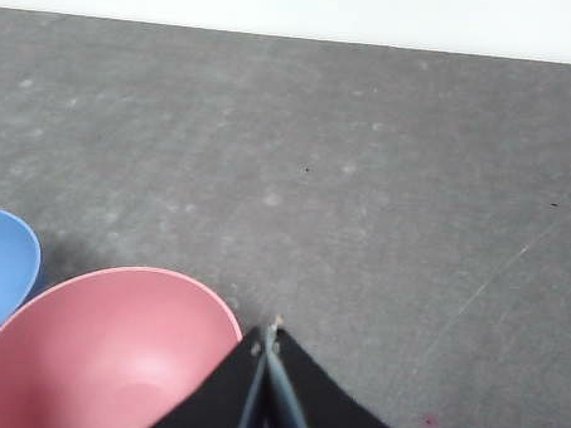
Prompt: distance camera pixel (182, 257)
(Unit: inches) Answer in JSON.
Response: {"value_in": 18.4}

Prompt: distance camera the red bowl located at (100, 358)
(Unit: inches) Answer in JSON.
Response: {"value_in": 14.4}

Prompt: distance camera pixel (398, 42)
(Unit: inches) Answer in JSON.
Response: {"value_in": 29.8}

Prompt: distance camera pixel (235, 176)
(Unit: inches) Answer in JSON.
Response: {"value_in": 21.6}

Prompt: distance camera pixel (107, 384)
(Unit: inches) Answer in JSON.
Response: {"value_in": 14.3}

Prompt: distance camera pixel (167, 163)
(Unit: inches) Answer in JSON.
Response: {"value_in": 22.1}

